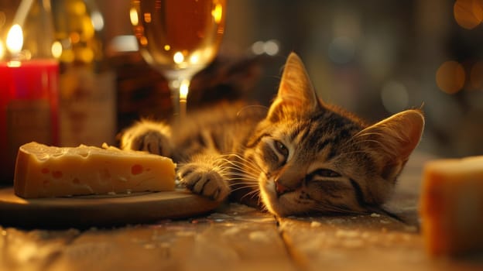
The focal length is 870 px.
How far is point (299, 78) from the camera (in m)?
0.716
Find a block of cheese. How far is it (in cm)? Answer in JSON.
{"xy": [88, 170], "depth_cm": 60.7}
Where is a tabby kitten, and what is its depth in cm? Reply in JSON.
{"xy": [286, 151], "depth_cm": 68.7}
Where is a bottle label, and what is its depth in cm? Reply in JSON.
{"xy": [87, 107], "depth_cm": 80.9}
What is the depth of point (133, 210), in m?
0.589
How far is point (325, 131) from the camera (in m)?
0.689
